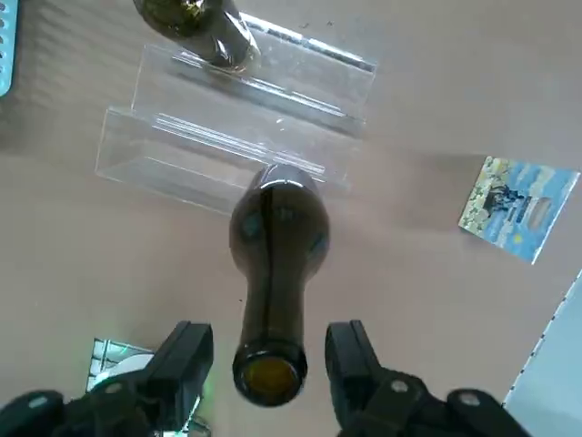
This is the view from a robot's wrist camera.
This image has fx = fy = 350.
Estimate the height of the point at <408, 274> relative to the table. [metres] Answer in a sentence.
Relative to the table, the height of the point at <408, 274> is 0.000 m.
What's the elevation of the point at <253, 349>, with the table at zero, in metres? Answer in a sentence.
Relative to the table, the height of the point at <253, 349> is 0.438 m.
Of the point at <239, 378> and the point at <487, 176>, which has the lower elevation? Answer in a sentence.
Of the point at <239, 378> and the point at <487, 176>, the point at <487, 176> is lower.
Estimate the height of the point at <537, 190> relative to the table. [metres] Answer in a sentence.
Relative to the table, the height of the point at <537, 190> is 0.115 m.
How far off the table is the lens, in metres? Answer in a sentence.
The lens's height over the table is 0.551 m.
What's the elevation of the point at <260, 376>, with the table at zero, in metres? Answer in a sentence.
Relative to the table, the height of the point at <260, 376> is 0.441 m.
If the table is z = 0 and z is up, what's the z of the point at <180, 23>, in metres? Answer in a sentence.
Relative to the table, the height of the point at <180, 23> is 0.245 m.
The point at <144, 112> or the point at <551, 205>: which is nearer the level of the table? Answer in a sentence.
The one that's lower is the point at <144, 112>.
